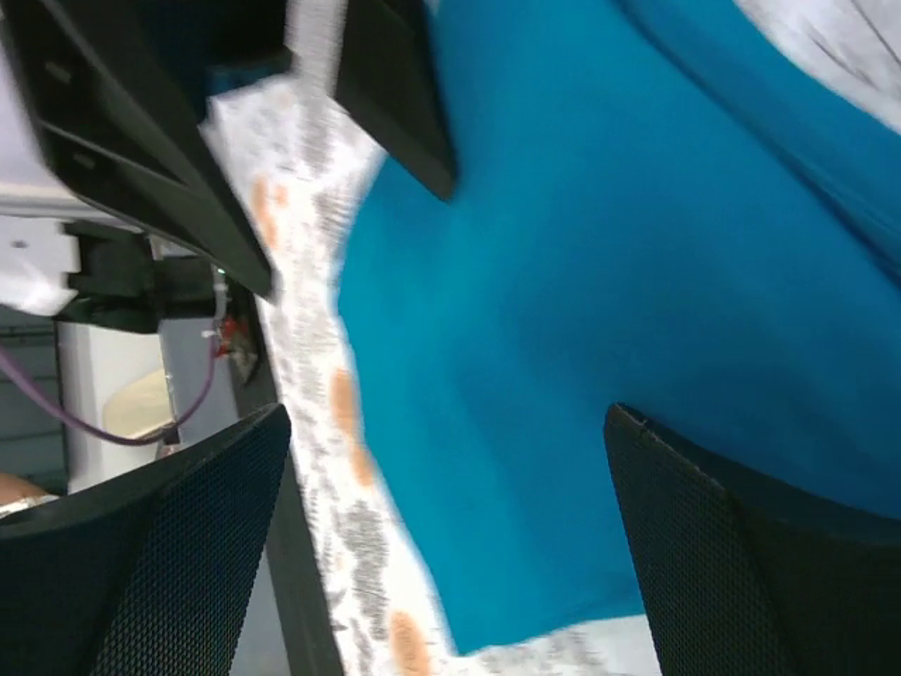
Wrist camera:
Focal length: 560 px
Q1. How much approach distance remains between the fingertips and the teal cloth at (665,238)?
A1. About 33 mm

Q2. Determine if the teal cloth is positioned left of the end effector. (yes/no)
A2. No

